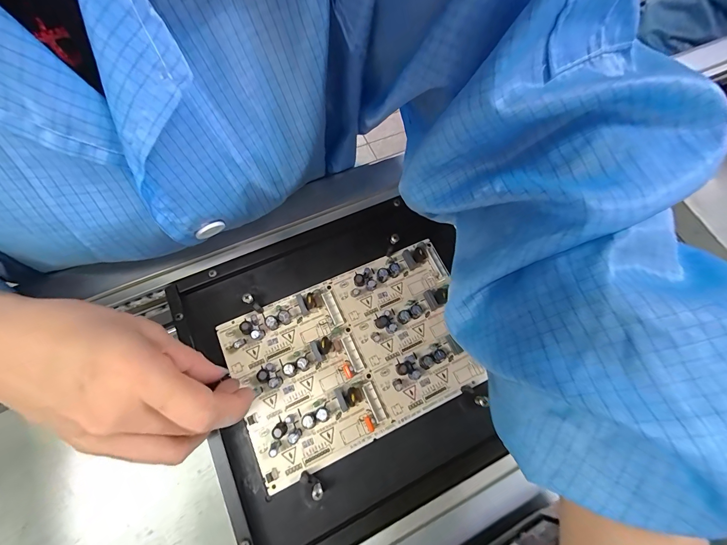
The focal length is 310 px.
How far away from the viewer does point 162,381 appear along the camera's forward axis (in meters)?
0.16

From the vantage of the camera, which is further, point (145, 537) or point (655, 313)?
point (145, 537)

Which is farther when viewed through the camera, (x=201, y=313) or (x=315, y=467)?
(x=201, y=313)

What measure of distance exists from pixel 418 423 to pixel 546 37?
25.3cm

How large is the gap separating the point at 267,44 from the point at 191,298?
19.9cm

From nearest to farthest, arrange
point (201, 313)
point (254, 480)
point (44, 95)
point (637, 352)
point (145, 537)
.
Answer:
point (637, 352) < point (44, 95) < point (254, 480) < point (201, 313) < point (145, 537)

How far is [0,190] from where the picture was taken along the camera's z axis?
0.15 m

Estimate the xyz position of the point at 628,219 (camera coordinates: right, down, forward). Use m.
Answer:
(0.103, -0.021, 0.122)

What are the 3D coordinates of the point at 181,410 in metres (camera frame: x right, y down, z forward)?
(-0.092, 0.070, 0.159)

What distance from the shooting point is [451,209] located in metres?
0.18

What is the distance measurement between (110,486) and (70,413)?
0.810 ft

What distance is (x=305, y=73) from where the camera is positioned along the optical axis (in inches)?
6.97

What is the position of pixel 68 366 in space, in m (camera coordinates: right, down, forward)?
(-0.145, 0.047, 0.154)

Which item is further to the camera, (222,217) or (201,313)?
(201,313)

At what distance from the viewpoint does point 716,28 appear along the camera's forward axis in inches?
20.48

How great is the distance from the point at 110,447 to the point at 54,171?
5.72 inches

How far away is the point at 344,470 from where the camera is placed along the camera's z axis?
0.24 meters

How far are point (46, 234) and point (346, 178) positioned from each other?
0.23 m

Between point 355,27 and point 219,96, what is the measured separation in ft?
0.28

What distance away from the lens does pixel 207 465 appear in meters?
0.33

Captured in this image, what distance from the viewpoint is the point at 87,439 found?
160mm

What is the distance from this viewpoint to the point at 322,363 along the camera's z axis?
26.3 centimetres

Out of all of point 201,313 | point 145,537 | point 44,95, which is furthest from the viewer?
point 145,537
